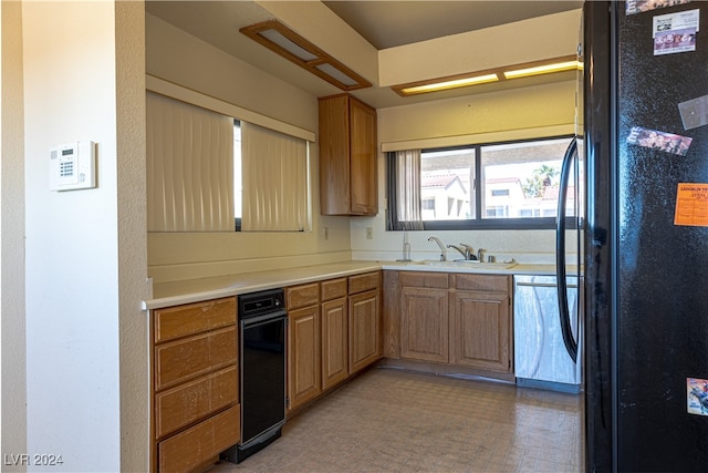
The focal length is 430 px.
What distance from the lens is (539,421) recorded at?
2541 millimetres

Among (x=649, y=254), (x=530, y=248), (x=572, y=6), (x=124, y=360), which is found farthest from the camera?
(x=530, y=248)

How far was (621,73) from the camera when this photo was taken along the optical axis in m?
1.01

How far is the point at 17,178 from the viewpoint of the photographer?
5.95ft

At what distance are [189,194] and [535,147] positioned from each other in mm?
2720

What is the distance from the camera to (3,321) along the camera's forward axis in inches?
70.2

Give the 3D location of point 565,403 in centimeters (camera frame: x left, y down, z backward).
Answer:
(-138, 109, -280)

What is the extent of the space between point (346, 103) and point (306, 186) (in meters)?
0.79

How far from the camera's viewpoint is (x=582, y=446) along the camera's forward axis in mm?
1179

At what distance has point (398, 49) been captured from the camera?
3330 millimetres

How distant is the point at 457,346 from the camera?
3.25 m

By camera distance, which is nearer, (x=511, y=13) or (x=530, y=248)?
(x=511, y=13)

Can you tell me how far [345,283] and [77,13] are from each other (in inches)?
81.5

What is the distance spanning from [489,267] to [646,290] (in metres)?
2.27

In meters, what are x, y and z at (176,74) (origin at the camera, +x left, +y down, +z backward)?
(1.02, -0.93, -2.46)

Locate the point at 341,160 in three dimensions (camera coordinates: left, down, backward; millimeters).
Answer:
(108, -647, -3641)

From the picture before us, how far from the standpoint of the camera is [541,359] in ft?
9.83

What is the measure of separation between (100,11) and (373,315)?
255 cm

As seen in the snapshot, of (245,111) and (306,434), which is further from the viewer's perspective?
(245,111)

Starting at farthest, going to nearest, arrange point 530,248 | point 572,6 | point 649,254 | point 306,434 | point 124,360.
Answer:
point 530,248 > point 572,6 > point 306,434 > point 124,360 > point 649,254

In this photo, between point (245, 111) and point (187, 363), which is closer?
point (187, 363)

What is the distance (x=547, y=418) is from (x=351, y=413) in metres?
1.18

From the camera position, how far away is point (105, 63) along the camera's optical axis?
5.15ft
